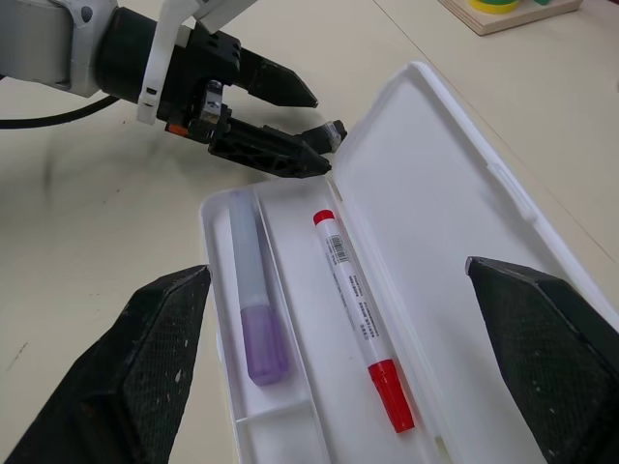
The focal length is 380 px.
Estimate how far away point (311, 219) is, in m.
0.25
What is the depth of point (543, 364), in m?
0.07
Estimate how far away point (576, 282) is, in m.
0.13
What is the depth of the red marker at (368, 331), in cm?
21.3
